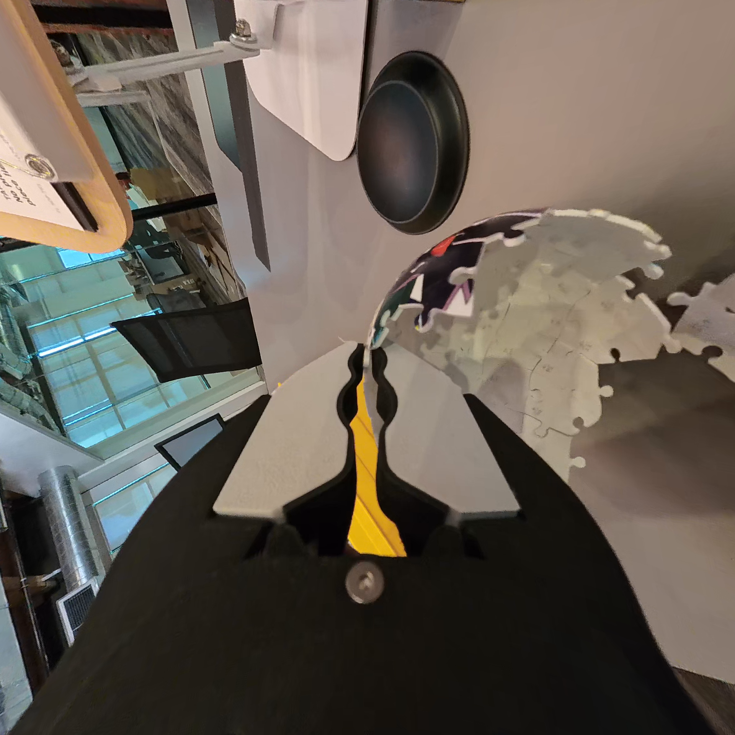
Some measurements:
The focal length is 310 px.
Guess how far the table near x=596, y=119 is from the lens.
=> about 12 centimetres
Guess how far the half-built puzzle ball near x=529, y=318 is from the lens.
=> about 16 centimetres
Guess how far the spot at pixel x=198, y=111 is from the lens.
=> about 42 centimetres
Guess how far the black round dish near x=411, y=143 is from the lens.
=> about 17 centimetres
